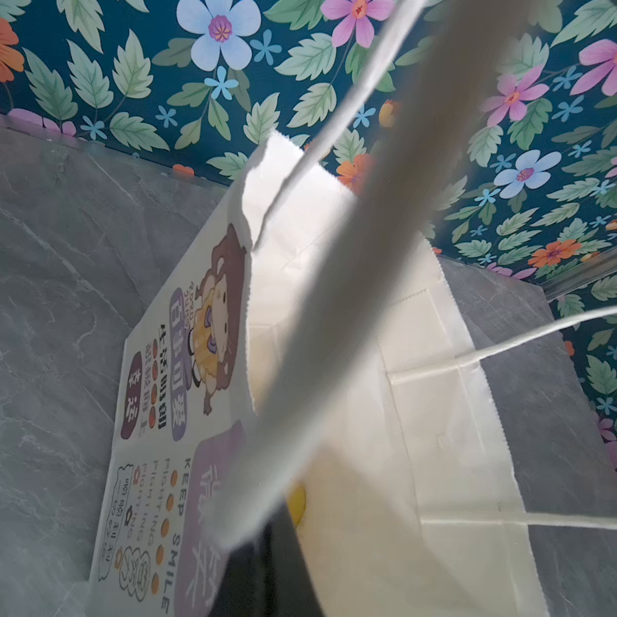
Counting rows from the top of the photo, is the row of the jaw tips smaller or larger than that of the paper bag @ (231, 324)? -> Larger
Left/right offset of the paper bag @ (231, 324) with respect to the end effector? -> Left: 1.2 cm
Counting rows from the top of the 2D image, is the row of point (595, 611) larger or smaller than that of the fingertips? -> Larger
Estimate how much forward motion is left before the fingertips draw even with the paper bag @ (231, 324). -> Roughly 4.6 cm
